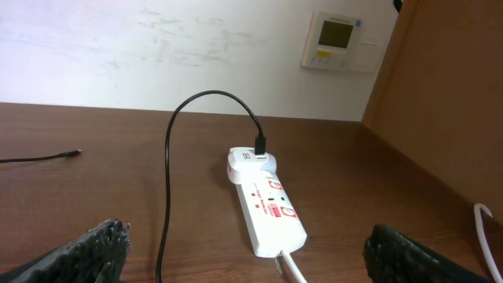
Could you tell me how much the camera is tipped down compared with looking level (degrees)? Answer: 28
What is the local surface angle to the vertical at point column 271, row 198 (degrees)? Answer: 89
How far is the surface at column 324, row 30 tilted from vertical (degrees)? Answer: 2
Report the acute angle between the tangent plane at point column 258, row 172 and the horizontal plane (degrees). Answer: 75
